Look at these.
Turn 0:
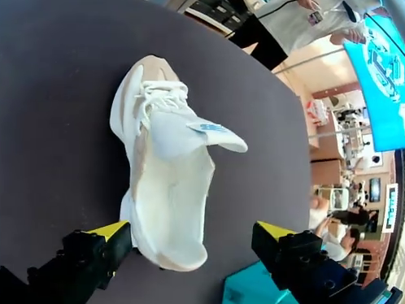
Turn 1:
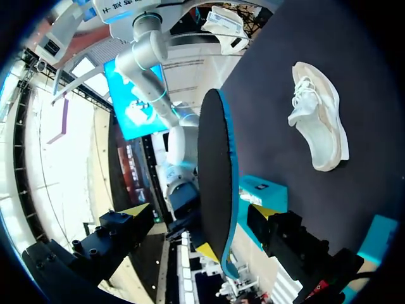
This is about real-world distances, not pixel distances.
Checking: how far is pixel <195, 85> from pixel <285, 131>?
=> 510.2 centimeters
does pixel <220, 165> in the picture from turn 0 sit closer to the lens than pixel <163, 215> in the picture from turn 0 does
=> Nope
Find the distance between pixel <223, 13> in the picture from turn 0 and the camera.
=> 143.9 centimeters
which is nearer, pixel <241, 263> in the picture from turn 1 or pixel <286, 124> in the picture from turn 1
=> Pixel <286, 124> in the picture from turn 1
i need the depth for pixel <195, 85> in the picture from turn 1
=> 475.8 centimeters
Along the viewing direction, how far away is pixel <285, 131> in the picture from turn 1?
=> 42.3 centimeters
